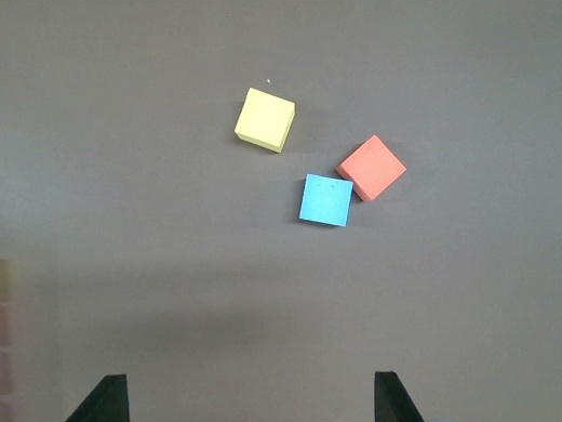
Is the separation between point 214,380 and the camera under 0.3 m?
no
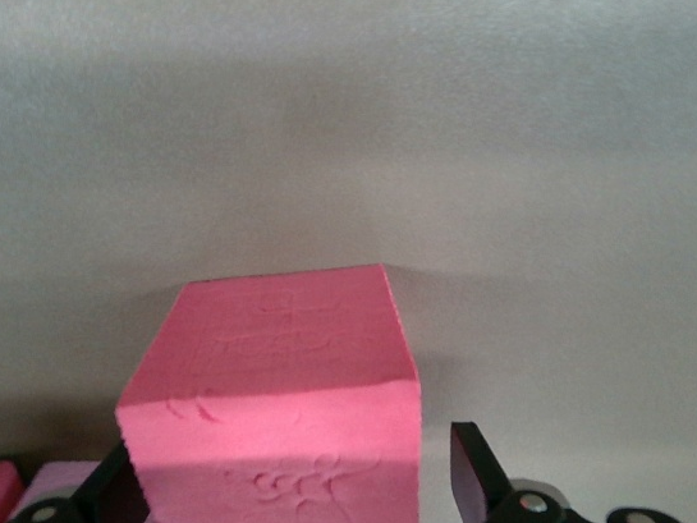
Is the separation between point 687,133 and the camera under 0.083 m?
no
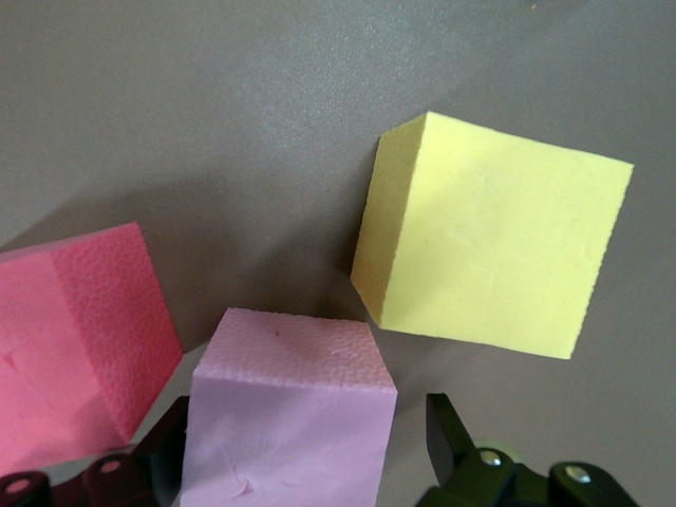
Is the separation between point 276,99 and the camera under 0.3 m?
yes
